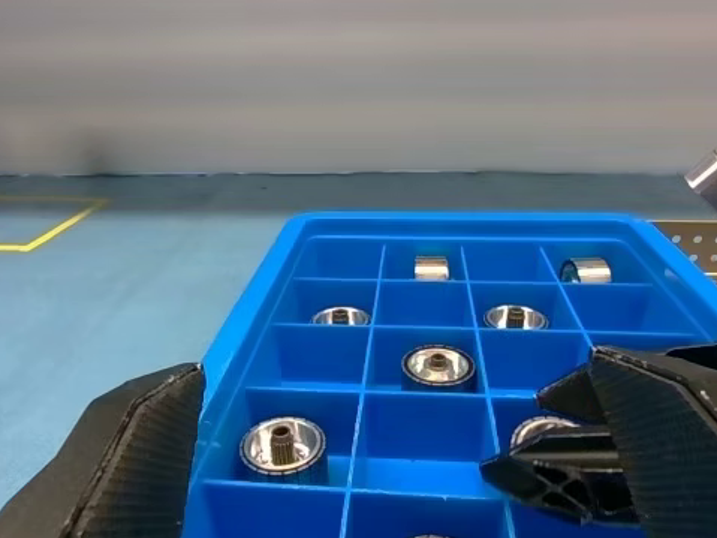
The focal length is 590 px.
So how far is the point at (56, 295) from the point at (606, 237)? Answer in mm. 394 millimetres
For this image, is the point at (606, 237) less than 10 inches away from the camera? no
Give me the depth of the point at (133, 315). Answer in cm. 40.3 centimetres
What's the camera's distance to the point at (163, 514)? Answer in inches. 3.1 inches
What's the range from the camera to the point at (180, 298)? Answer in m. 0.427 metres
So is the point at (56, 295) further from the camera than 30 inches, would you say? no
